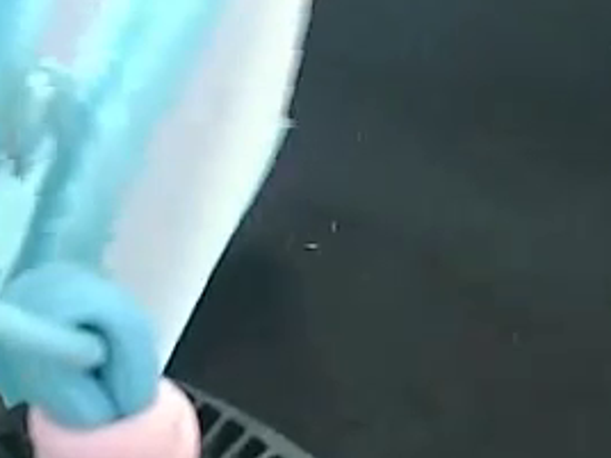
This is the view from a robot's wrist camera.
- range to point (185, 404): 11.0 centimeters.
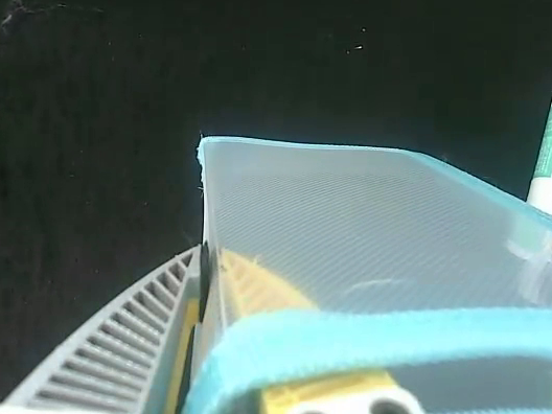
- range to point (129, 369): 9.1 centimeters.
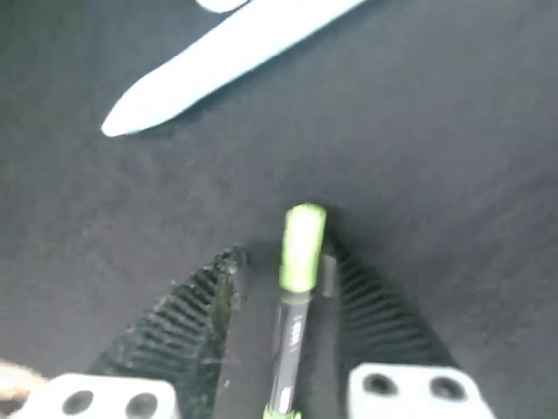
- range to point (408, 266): 12.1 centimeters.
